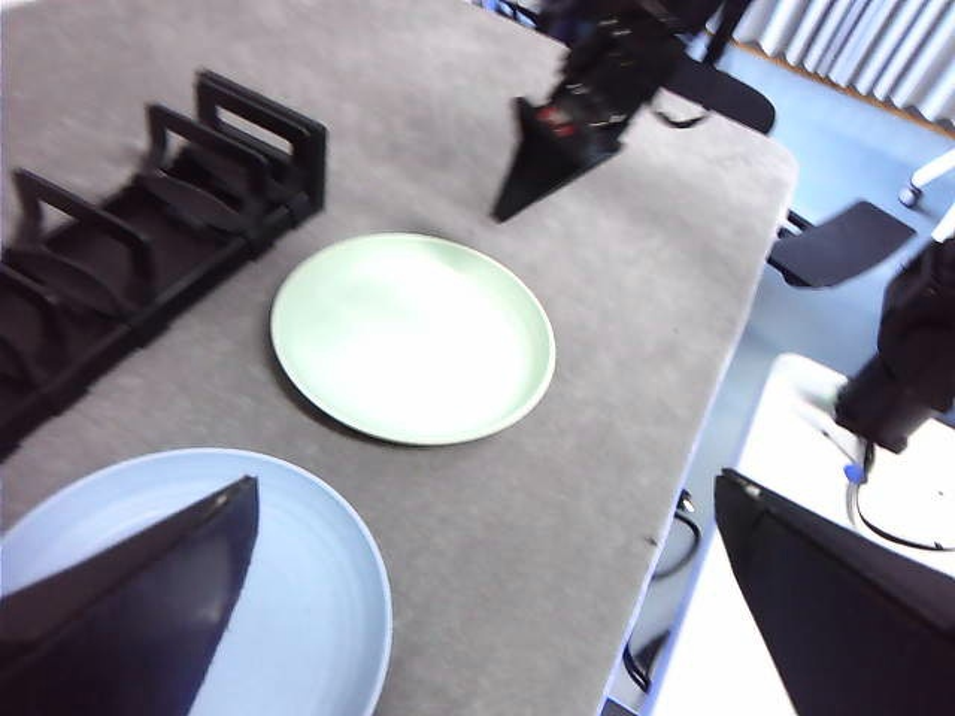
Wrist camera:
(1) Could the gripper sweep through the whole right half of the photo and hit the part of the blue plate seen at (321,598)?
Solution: no
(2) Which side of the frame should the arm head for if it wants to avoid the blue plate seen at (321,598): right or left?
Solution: right
